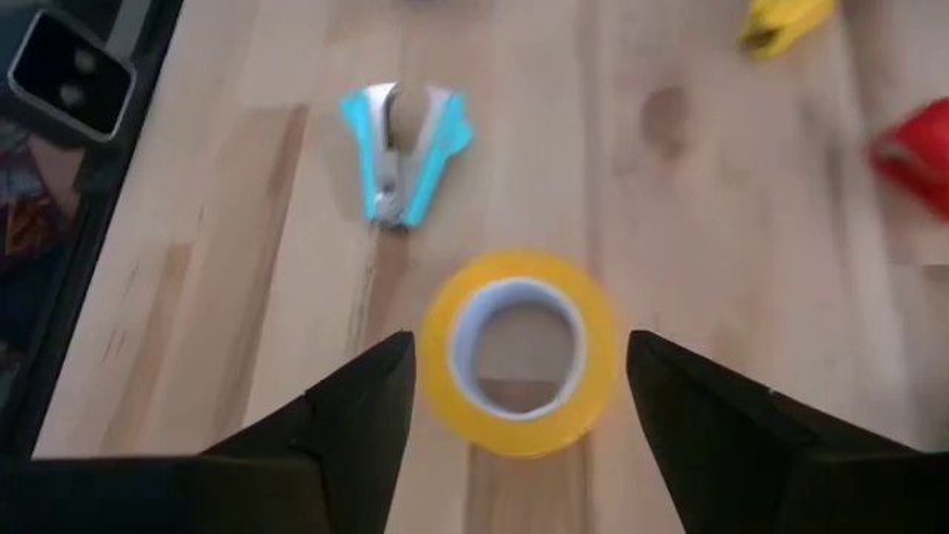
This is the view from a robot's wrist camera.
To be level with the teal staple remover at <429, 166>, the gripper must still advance 9.3 cm.
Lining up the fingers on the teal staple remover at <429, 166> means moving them 3.3 cm to the left and 2.7 cm up.
